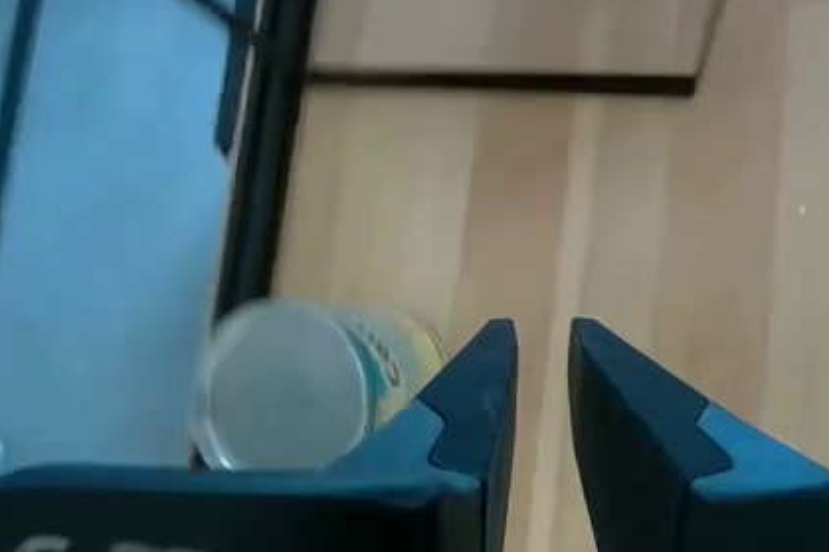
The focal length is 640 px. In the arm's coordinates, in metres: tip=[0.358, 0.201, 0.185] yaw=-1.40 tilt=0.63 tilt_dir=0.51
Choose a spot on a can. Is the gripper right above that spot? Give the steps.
Can: pixel (311, 367)
Where the gripper would land: (602, 372)
Gap right in the picture ≈ -0.094 m
Gap up in the picture ≈ 0.000 m
Picture right, in the arm's axes = (cos(yaw), sin(yaw)) = (cos(-1.40), sin(-1.40)) = (0.170, -0.985)
Picture up, in the arm's axes = (-sin(yaw), cos(yaw)) = (0.985, 0.170)
Move = gap right · picture right + gap up · picture up = -0.094 · (0.170, -0.985) + 0.000 · (0.985, 0.170) = (-0.016, 0.093) m
New position = tip + move = (0.358, 0.201) + (-0.016, 0.093) = (0.342, 0.294) m
Length of the move = √((-0.016)² + 0.093²) = 0.094 m
Lined up (within 0.02 m)? 0.094 ≥ 0.02, so no
